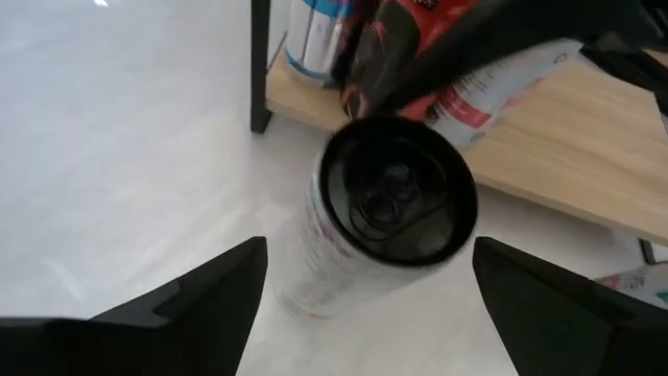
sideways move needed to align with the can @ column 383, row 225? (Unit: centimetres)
Right by 0.4 centimetres
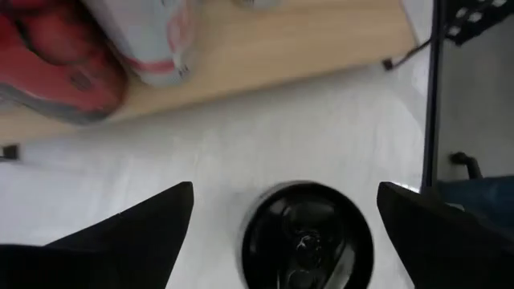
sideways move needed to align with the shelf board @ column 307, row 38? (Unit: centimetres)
Right by 3.5 centimetres
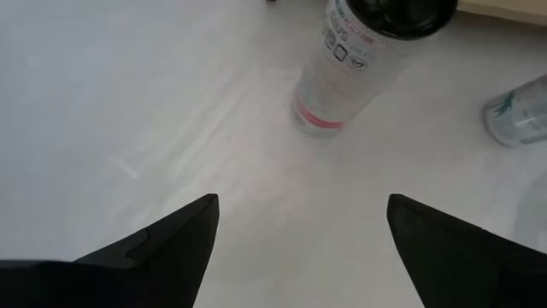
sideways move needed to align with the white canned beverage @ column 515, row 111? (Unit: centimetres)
Right by 20.7 centimetres
